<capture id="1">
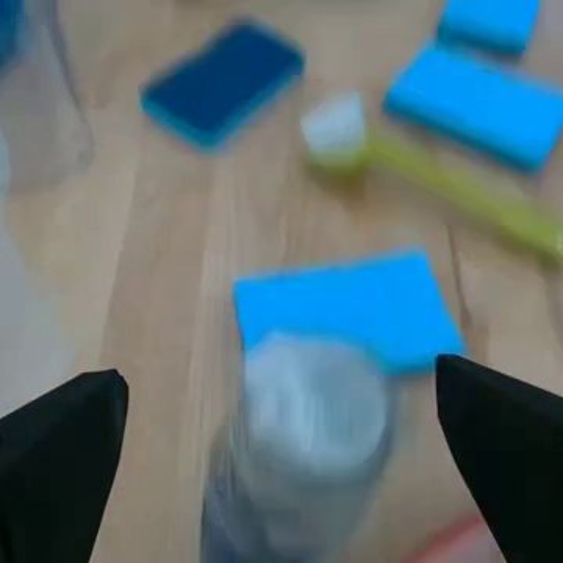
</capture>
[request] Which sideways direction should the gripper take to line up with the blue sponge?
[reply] right
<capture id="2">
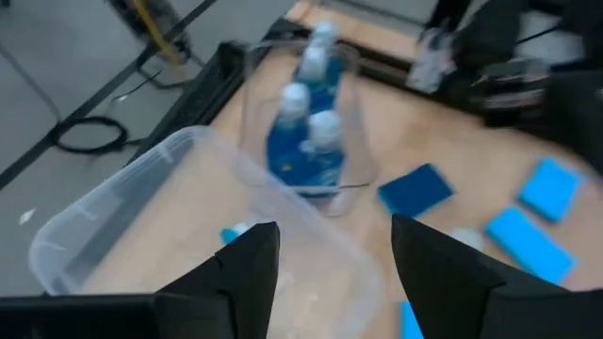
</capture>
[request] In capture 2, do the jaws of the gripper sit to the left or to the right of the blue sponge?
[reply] left
